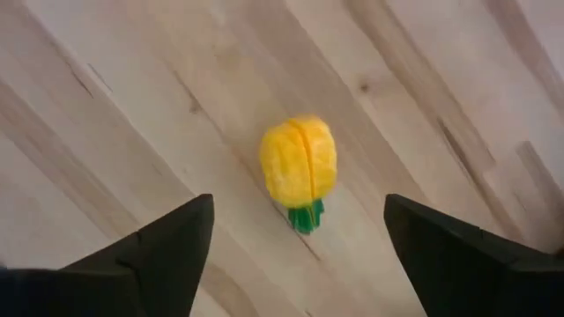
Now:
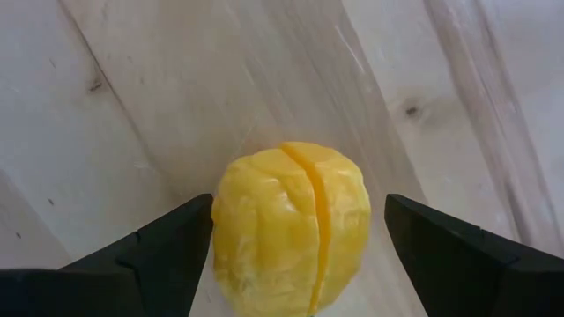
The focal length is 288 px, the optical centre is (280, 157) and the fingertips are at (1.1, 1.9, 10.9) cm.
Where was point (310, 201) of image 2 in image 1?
[300, 142]
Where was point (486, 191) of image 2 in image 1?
[425, 128]
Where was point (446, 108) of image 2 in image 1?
[386, 82]
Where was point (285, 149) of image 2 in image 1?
[288, 121]
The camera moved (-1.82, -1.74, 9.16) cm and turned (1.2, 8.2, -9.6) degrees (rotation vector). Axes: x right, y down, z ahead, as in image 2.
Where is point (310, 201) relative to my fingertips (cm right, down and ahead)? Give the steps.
In image 1: (300, 142)
Lens distortion: small
Without the rotation = (300, 142) rotated by (-1.2, -8.2, 9.6) degrees = (261, 148)
Parallax in y = 148 - 201 = -53 px
Pixels from centre = 148 - 157 = -9 px
Depth = (focal length * move down - pixels from centre * move ahead) / parallax = (288 * (-1.74) - (-9) * 9.16) / (-53) = (-501.12 - (-82.44)) / (-53) = -418.68 / (-53) = 7.9 cm
Right of the camera = (x - centre x) * depth / focal length = (310 - 280) * 7.9 / 288 = 0.8 cm
Down from the camera = (y - centre y) * depth / focal length = (201 - 157) * 7.9 / 288 = 1.2 cm
From the fingertips = (right, down, depth) - fingertips = (0.8, 1.2, 7.9) - (1.1, 1.9, 10.9) = (-0.3, -0.7, -3.0) cm
If I closed now, would that point be between the fingertips? maybe
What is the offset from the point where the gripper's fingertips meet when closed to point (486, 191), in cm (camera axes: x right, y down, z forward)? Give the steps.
In image 1: (425, 128)
Lens distortion: small
Without the rotation = (425, 128) rotated by (-1.2, -8.2, 9.6) degrees = (379, 155)
Parallax in x = 379 - 486 = -107 px
Pixels from centre = 379 - 280 = 99 px
Depth = (focal length * move right - pixels from centre * move ahead) / parallax = (288 * (-1.82) - 99 * 9.16) / (-107) = (-524.16 - 906.84) / (-107) = -1431 / (-107) = 13.4 cm
Right of the camera = (x - centre x) * depth / focal length = (486 - 280) * 13.4 / 288 = 9.6 cm
Down from the camera = (y - centre y) * depth / focal length = (191 - 157) * 13.4 / 288 = 1.6 cm
From the fingertips = (right, down, depth) - fingertips = (9.6, 1.6, 13.4) - (1.1, 1.9, 10.9) = (8.5, -0.3, 2.5) cm
If I closed now, would that point be between the fingertips? no
